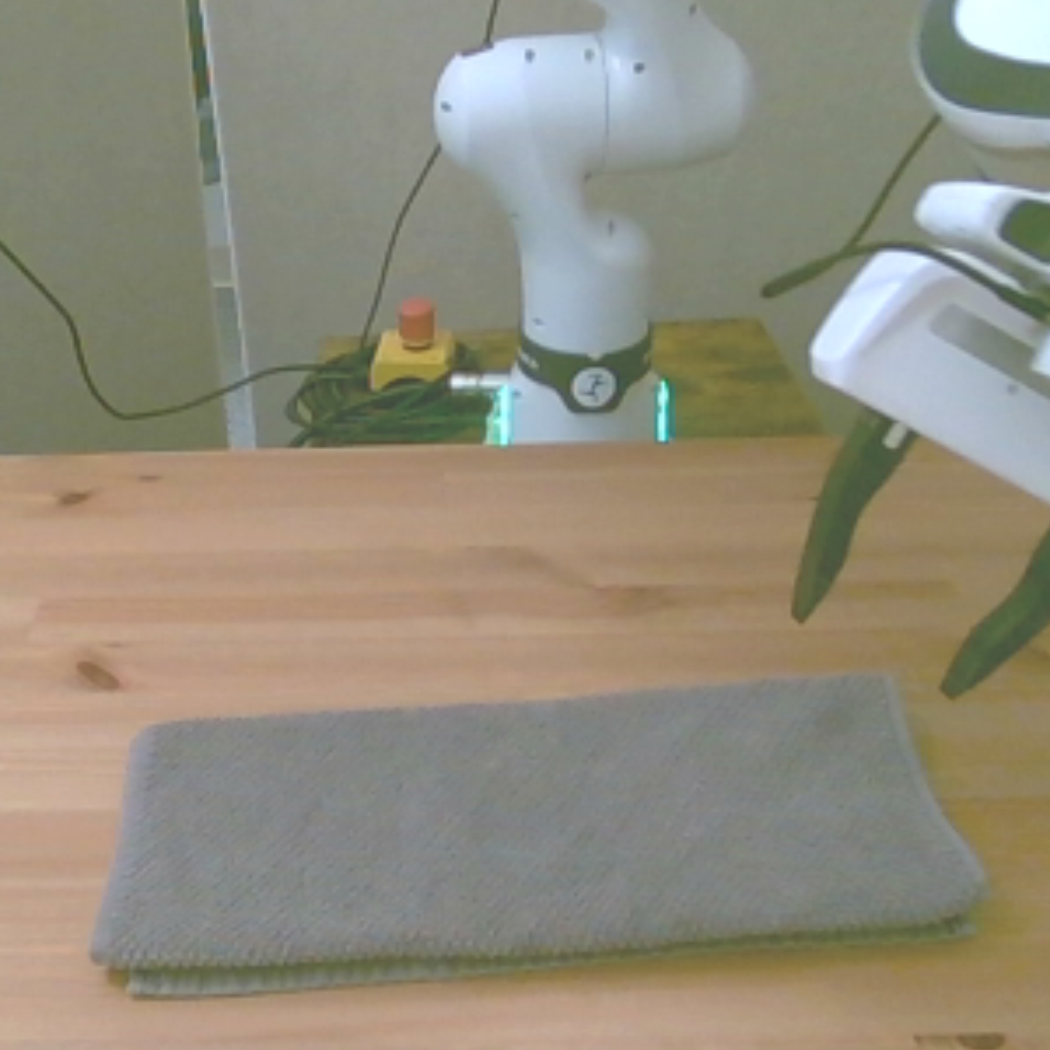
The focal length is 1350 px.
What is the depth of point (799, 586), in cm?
63.2
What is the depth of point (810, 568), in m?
0.626
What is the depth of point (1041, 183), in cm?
65.7
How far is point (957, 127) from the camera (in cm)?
61.8
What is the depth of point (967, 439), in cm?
59.3
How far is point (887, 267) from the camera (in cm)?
57.7
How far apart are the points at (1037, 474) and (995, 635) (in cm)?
7.8
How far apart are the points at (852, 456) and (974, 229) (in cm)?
11.1
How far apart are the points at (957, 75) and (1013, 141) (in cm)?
4.5
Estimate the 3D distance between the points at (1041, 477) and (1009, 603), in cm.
6.3
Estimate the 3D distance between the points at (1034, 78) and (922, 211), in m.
0.068
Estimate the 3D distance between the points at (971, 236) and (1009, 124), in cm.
7.8
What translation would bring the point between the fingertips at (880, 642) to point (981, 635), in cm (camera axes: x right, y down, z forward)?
4.7, -0.3, -0.1
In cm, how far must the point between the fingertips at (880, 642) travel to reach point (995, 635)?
5.1
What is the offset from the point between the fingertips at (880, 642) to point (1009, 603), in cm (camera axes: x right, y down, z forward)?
5.6, -1.9, -1.1
